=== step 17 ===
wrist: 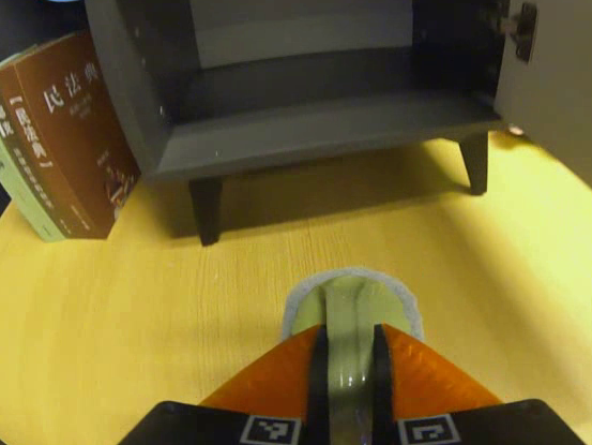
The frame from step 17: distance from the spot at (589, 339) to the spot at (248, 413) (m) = 0.326
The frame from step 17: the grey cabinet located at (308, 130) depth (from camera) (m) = 0.302
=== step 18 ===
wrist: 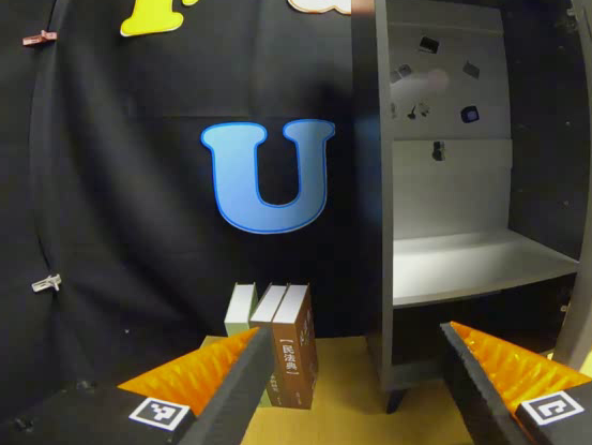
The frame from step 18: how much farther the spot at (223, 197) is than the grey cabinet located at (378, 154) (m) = 0.405
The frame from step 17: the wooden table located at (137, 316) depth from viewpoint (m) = 0.331
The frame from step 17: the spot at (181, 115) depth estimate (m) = 0.363
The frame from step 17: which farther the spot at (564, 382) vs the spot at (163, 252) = spot at (163, 252)
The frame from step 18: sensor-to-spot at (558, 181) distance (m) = 0.510
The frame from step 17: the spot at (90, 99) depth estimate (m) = 0.374
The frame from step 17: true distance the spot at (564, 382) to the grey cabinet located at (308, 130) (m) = 0.360
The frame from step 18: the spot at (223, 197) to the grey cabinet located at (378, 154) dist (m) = 0.498
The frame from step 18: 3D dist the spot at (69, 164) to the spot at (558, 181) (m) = 1.124
